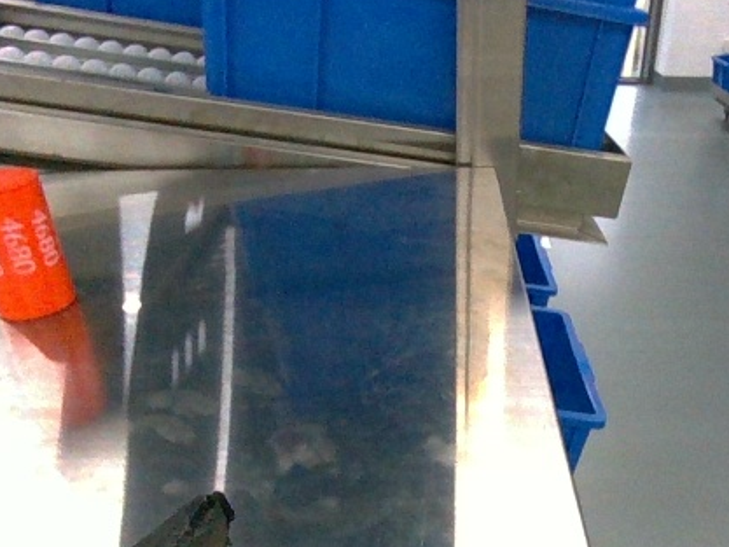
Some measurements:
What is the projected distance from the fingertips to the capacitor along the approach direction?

12 inches.

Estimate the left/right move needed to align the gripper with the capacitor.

Left: 10 inches.

